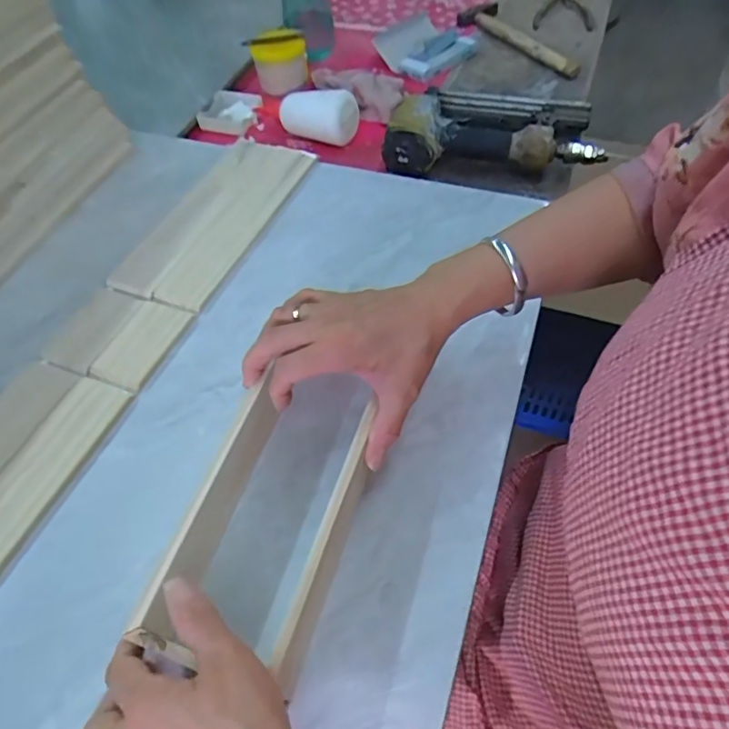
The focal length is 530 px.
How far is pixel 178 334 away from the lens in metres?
0.516

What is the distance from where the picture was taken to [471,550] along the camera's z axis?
39.1 cm

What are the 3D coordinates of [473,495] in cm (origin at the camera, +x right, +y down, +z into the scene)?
(8.4, 10.2, 41.3)

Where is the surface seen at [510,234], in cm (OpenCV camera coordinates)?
(10.8, -9.6, 39.2)

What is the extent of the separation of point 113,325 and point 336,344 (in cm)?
27.6

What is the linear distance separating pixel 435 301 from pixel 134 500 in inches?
11.08

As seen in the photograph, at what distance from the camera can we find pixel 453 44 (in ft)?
2.739

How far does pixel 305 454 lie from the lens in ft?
1.437

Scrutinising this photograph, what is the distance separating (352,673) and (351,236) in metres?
0.417

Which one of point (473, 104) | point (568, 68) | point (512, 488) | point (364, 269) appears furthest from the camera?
point (568, 68)

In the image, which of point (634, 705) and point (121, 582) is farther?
point (121, 582)

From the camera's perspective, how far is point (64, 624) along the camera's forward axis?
366mm

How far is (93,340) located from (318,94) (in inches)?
16.95

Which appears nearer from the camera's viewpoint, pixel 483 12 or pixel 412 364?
pixel 412 364

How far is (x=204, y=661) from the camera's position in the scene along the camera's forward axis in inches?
11.03

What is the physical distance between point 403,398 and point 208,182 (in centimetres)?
41.7

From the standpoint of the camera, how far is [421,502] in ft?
1.355

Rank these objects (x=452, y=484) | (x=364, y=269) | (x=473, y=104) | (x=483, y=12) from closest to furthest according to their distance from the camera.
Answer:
1. (x=452, y=484)
2. (x=364, y=269)
3. (x=473, y=104)
4. (x=483, y=12)

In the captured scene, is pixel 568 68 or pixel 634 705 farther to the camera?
pixel 568 68

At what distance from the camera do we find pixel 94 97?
2.108 feet

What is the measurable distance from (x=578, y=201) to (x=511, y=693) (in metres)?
0.351

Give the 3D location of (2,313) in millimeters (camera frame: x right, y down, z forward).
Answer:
(-369, -52, 542)

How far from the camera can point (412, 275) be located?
1.923 ft
